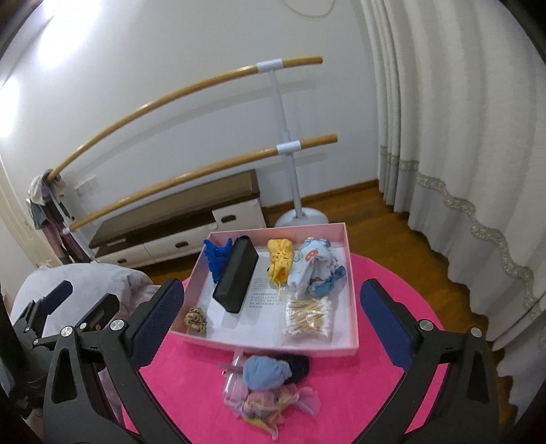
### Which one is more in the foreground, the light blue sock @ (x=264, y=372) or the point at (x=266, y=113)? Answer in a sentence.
The closer one is the light blue sock @ (x=264, y=372).

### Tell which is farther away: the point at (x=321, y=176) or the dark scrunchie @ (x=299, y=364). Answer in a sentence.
It would be the point at (x=321, y=176).

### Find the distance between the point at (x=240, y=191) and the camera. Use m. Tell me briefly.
About 1.30 m.

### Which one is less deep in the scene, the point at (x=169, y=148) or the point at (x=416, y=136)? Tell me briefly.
Going with the point at (x=416, y=136).

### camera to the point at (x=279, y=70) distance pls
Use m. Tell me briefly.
About 1.13 m from the camera.

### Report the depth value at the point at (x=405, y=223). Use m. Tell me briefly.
About 1.36 m.

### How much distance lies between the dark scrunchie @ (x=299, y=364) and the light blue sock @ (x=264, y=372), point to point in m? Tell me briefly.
Roughly 0.06 m in a straight line.

